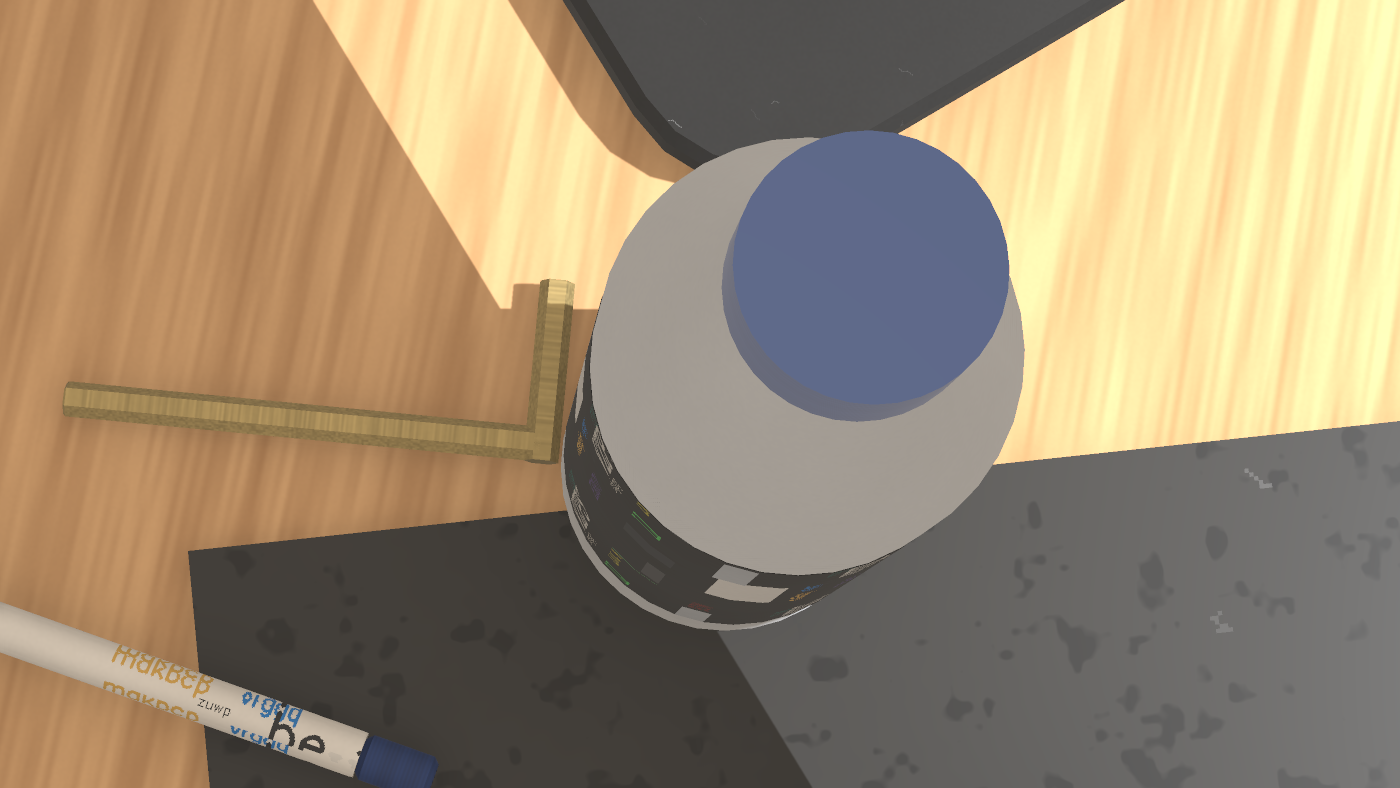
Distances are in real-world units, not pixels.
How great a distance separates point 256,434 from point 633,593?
68mm

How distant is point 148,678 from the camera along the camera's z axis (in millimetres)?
462

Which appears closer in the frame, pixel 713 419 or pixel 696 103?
pixel 713 419

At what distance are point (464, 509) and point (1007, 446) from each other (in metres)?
0.092

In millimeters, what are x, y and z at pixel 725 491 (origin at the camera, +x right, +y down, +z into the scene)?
(3, 12, 349)

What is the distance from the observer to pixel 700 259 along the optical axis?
0.339 metres

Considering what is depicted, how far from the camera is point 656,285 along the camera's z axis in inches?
13.70

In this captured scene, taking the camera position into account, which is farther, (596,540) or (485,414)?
(485,414)

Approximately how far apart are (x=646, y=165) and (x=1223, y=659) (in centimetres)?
12.8

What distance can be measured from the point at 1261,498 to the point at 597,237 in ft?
0.395

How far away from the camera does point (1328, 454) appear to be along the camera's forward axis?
49.1 centimetres

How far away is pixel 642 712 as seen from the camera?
47.5 centimetres

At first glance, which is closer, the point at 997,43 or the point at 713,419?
the point at 713,419

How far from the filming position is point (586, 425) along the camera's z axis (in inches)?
15.56

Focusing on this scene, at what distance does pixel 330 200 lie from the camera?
1.594 feet

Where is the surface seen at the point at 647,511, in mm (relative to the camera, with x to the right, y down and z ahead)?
(-7, 15, 376)

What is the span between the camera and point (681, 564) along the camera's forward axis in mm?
398
